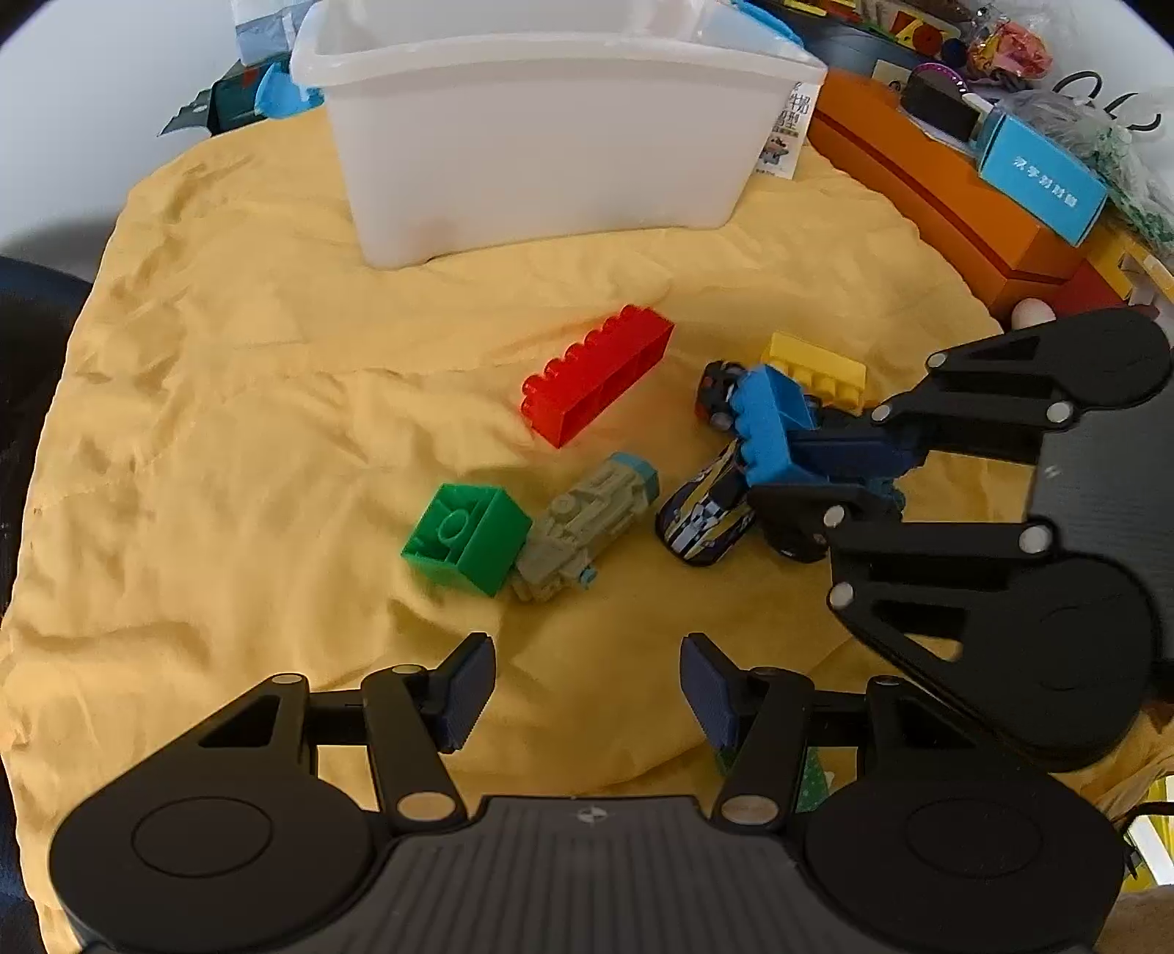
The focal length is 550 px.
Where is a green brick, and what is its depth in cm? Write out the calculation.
Pixel: (467, 536)
Edge pixels: (443, 585), (495, 486)
Apparent span = sqrt((495 - 443)^2 + (585 - 486)^2) = 112 px
Physical span: about 3.6 cm
Distance = focal length * physical span / apparent span = 550 * 3.6 / 112 = 17.7 cm
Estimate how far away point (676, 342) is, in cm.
24.8
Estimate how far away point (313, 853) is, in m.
0.05
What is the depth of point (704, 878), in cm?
4.7
